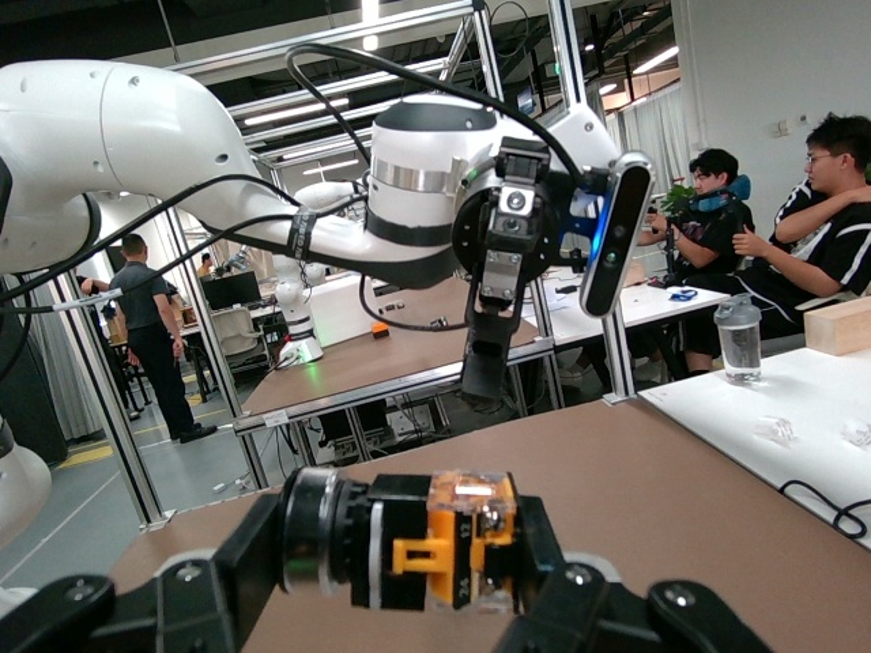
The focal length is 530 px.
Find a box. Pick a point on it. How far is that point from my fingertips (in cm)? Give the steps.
Where the fingertips would meet: pixel (404, 520), depth ~ 16.4 cm
Box: pixel (836, 329), depth ~ 121.9 cm
Ahead = object depth - fingertip depth = 121.9 - 16.4 = 105.5 cm
Right of the fingertips ~ 94.0 cm
Down from the fingertips ~ -5.7 cm
Distance = sqrt(ahead**2 + right**2 + down**2) = sqrt(105.5**2 + 94.0**2 + (-5.7)**2) = 141.4 cm
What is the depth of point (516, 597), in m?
0.132
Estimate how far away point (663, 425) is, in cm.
110.4
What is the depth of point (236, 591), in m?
0.118
